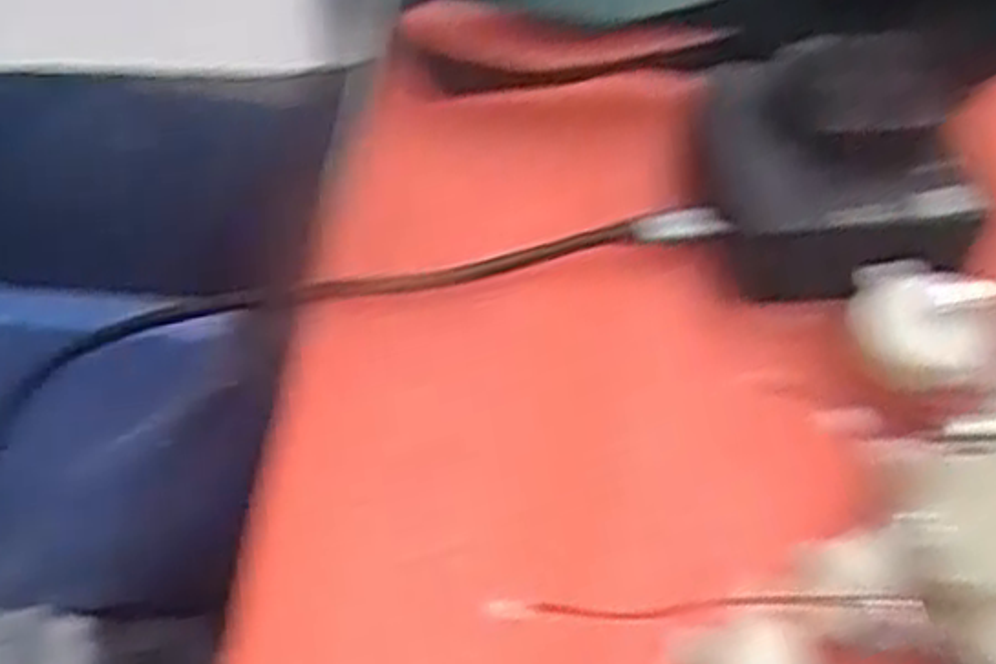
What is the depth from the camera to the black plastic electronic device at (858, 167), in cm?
39.8
